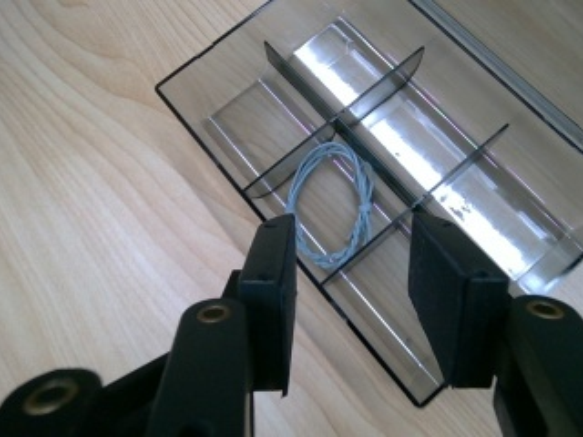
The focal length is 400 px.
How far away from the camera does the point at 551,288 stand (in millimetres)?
179

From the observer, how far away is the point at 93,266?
22.3cm

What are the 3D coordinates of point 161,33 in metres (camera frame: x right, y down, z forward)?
(-0.081, -0.116, 0.254)

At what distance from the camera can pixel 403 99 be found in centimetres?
21.8

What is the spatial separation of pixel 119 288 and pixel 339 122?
14.7 centimetres

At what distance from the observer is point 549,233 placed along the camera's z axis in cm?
19.1

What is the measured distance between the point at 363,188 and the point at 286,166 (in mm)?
43

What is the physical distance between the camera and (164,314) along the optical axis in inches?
8.31

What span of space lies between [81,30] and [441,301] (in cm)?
28.4

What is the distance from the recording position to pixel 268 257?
8.0 cm

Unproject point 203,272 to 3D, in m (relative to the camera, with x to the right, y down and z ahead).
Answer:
(-0.046, 0.028, 0.213)

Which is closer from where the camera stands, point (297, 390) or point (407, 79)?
point (297, 390)

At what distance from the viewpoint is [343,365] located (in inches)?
7.56

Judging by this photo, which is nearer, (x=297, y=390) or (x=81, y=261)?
(x=297, y=390)

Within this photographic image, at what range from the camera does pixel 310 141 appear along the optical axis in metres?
0.211

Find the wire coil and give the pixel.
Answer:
(330, 204)

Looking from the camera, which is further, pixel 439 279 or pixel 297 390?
pixel 297 390

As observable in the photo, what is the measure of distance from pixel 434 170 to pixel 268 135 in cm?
9.4
